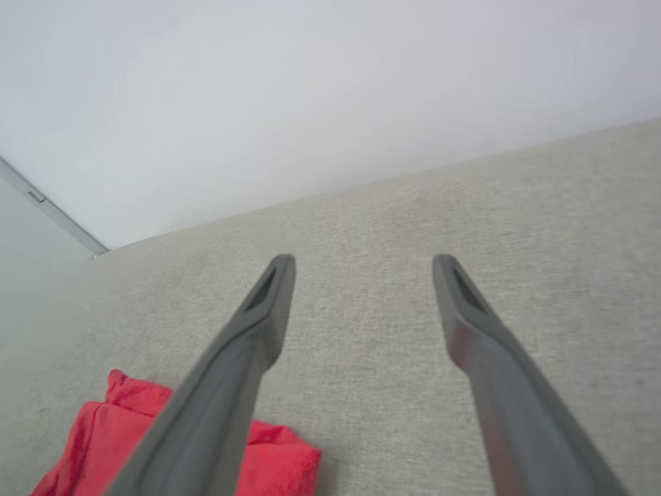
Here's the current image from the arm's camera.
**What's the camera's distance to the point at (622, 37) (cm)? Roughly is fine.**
40

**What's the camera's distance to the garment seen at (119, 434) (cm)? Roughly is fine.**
26

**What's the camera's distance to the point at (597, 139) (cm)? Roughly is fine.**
31

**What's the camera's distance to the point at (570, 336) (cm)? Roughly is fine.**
19

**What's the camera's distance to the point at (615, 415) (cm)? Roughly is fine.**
15

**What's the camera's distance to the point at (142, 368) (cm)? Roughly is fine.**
34

